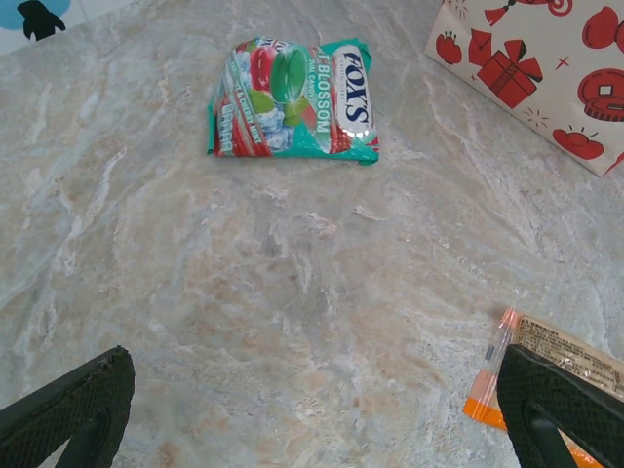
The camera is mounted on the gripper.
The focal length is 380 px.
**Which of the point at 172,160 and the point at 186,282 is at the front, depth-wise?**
the point at 186,282

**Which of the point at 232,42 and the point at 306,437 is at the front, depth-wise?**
the point at 306,437

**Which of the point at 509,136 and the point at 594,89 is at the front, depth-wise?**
the point at 594,89

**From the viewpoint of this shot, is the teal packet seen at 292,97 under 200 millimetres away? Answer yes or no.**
no

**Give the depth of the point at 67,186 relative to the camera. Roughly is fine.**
312 millimetres

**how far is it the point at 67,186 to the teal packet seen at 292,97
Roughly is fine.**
200 millimetres

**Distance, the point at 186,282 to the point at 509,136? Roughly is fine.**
309 millimetres

